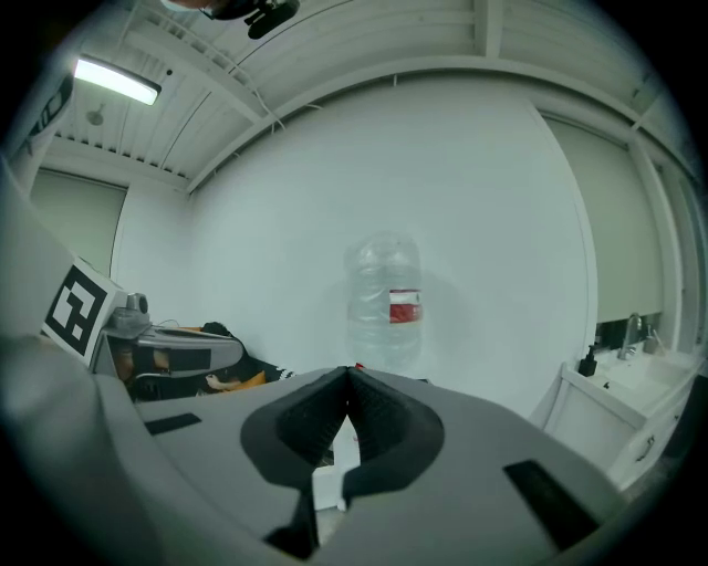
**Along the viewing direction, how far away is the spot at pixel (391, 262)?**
about 486 millimeters

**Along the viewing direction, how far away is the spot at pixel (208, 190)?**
about 1662 millimeters

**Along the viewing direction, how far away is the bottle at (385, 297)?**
about 481 millimeters

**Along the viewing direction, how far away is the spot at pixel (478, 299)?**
about 606 millimeters

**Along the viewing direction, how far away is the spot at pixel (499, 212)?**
about 572 millimeters

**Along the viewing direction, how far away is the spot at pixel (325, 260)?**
about 900 millimeters

